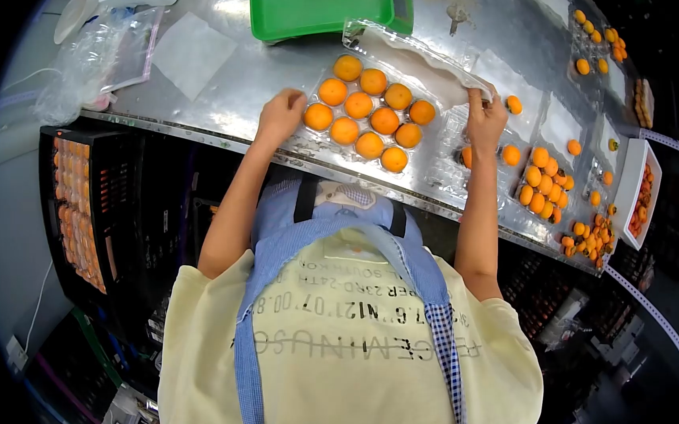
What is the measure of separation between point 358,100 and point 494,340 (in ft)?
1.336

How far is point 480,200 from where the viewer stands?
0.334 metres

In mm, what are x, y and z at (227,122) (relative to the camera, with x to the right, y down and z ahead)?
(-226, -179, 431)

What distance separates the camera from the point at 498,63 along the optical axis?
0.378 m

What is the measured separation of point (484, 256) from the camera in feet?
1.097

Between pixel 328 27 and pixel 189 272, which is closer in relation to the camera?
pixel 189 272

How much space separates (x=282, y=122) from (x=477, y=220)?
13.10 inches

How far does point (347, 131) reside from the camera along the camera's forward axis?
413 mm

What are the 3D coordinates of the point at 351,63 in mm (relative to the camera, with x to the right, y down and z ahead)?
(19, -260, 370)

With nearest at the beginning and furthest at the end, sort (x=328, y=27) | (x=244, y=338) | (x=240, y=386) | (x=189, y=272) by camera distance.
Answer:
(x=240, y=386), (x=244, y=338), (x=189, y=272), (x=328, y=27)

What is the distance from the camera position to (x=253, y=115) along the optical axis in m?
0.433

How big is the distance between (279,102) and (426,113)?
0.260 meters

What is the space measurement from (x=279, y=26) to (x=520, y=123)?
534mm

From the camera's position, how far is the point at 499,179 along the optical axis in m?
0.483

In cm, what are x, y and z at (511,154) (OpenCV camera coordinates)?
(37.2, -12.8, 42.7)

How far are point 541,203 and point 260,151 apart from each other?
2.088ft

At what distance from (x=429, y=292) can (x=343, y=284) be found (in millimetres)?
81

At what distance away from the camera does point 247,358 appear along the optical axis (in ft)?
0.497

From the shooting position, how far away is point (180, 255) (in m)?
0.799

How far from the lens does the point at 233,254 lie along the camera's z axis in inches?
12.29

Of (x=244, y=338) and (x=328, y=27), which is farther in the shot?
(x=328, y=27)

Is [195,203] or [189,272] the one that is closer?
[189,272]

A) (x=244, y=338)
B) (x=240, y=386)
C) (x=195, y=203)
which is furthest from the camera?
(x=195, y=203)
